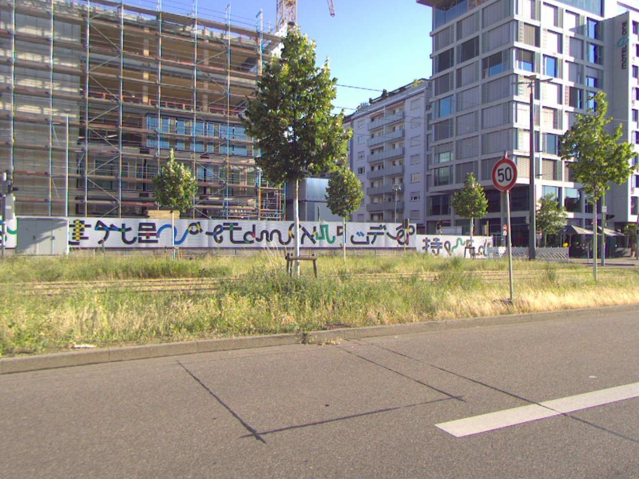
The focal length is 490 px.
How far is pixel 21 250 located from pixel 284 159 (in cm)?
1813

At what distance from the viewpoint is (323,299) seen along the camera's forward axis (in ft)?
28.2

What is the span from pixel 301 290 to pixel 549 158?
61.3 meters

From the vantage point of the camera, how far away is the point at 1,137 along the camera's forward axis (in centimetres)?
3707

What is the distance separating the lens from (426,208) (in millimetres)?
76562

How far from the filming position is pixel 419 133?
78733 mm

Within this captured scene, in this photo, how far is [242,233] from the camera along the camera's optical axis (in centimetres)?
3768

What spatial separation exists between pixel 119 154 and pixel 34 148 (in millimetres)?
6428

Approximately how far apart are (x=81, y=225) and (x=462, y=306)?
3127 centimetres

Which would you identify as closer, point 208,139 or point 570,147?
point 570,147

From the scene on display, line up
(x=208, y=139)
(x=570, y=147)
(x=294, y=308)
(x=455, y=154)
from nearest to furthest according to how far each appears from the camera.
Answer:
(x=294, y=308), (x=570, y=147), (x=208, y=139), (x=455, y=154)

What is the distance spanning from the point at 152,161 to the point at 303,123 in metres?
36.0

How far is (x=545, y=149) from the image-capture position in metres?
61.2

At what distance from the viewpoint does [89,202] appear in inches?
1576

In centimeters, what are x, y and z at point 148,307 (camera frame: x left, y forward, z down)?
(257, 724, 98)

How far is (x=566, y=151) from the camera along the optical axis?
50.9 feet

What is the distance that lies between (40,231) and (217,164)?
24.0m

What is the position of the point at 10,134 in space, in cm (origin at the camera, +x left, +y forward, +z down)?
(2390, 3680, -778)

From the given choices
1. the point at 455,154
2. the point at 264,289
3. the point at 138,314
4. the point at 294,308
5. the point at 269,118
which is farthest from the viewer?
the point at 455,154

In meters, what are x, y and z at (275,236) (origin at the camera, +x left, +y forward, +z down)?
(3.50, 38.61, -0.21)

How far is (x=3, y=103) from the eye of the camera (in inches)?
1459

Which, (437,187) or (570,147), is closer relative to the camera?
(570,147)

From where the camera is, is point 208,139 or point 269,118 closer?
point 269,118
